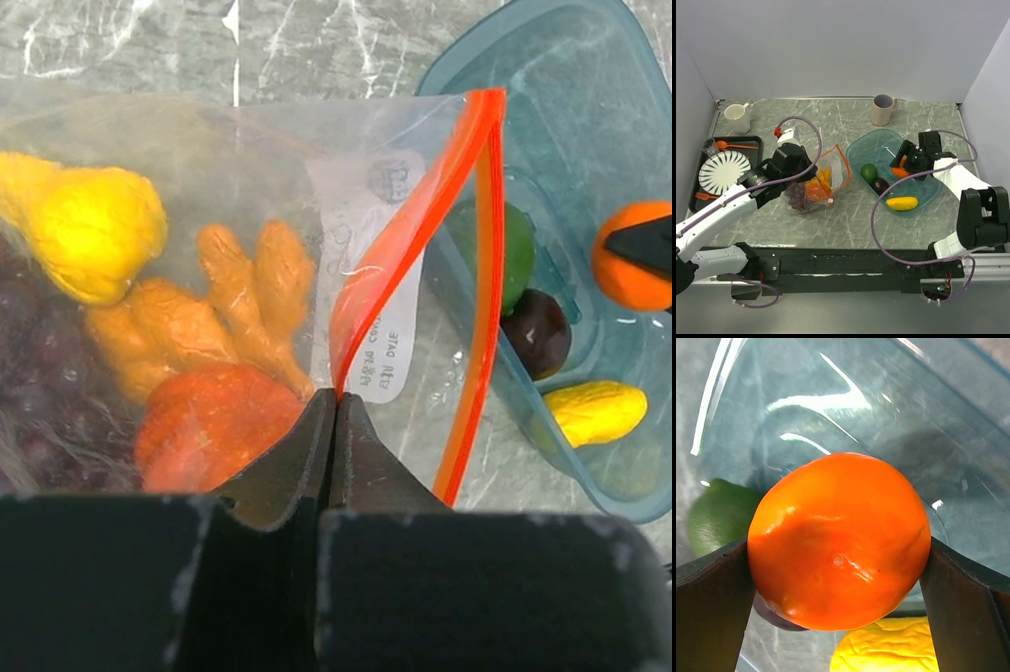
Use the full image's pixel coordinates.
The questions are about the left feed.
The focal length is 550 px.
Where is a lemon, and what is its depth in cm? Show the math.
Pixel: (594, 412)
Edges: (591, 381), (605, 443)
Size in the image = √((605 - 591)² + (443 - 381)²) = 64 px
Real size ≈ 4.9 cm
Distance = focal length × real size / size in the image = 550 × 4.9 / 64 = 42.1 cm
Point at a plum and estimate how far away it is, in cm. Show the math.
Pixel: (536, 332)
Edges: (520, 299), (560, 368)
Size in the image = √((560 - 520)² + (368 - 299)²) = 80 px
Real size ≈ 5.9 cm
Distance = focal length × real size / size in the image = 550 × 5.9 / 80 = 40.6 cm
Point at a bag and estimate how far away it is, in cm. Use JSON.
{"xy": [267, 154], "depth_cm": 32.8}
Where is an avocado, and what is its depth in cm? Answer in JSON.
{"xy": [517, 252], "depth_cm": 36.1}
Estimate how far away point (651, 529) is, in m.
0.52
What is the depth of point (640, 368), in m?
0.51
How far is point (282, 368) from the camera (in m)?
0.27
